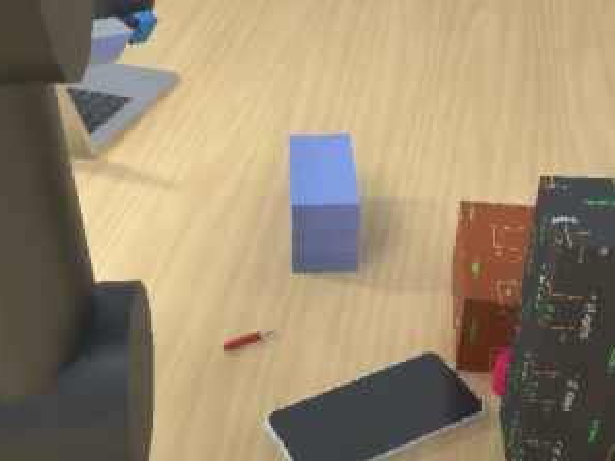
Looking through the camera, the box located at (589, 333) is about 506 millimeters away.
The picture puts the phone located at (373, 420) at a depth of 632 millimeters.
Measured point to point, the phone located at (373, 420) and the box located at (589, 333) are 187 millimeters apart.
